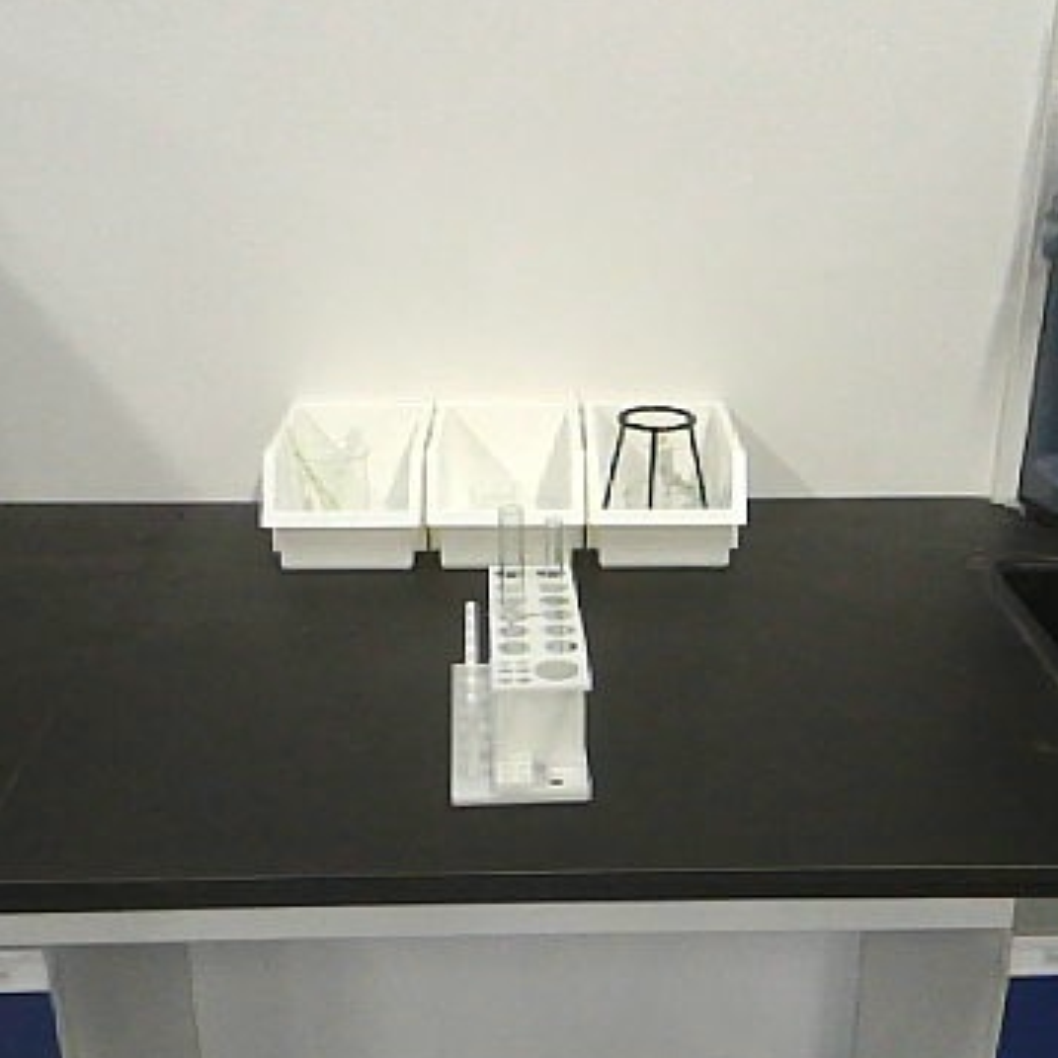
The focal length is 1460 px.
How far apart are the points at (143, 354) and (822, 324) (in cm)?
72.5
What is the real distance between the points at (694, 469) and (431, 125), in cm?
44.6
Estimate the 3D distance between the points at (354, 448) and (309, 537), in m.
0.192
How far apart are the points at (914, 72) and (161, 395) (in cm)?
84.9
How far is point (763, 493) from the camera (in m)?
1.610
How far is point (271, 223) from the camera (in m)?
1.506
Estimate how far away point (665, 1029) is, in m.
1.478
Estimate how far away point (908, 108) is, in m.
1.481
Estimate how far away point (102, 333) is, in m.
1.557
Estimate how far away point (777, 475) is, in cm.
161.0
